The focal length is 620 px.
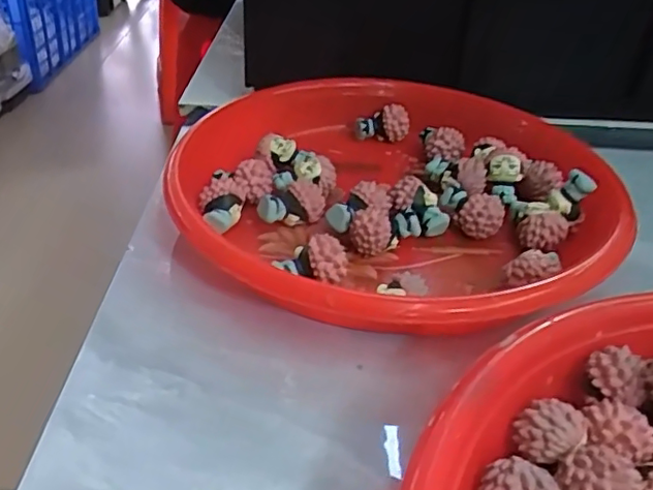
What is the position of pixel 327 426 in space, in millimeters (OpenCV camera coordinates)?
(0, 57, 197)

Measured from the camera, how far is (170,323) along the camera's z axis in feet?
0.749

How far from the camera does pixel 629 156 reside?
14.60 inches

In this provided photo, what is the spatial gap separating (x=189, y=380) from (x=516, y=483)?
4.16 inches

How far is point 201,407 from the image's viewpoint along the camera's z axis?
19.8 cm

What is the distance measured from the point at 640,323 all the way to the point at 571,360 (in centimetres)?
3.1

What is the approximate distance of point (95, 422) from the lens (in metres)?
0.190

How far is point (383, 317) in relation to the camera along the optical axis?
208mm

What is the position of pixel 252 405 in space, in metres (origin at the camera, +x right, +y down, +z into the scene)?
(-0.024, 0.052, 0.200)

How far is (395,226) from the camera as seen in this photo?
10.51 inches

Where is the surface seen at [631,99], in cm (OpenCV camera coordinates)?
(18.8, -9.0, 39.5)

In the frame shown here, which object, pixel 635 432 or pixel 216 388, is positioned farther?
pixel 216 388

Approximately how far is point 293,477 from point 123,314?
9.3 centimetres

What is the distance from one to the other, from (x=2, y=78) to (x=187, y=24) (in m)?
0.985

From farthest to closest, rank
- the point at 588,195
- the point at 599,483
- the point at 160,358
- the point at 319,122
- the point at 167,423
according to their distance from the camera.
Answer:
the point at 319,122 → the point at 588,195 → the point at 160,358 → the point at 167,423 → the point at 599,483

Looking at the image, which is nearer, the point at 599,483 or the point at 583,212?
the point at 599,483

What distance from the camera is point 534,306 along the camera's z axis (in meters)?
0.210

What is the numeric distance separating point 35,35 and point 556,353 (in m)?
2.747

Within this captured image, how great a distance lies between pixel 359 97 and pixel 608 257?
177 mm

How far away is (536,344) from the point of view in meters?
0.196

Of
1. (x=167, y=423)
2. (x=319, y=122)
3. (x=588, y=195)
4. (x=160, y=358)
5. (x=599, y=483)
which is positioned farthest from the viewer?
(x=319, y=122)

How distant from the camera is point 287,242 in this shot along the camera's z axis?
0.891 ft

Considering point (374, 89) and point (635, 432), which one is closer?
point (635, 432)
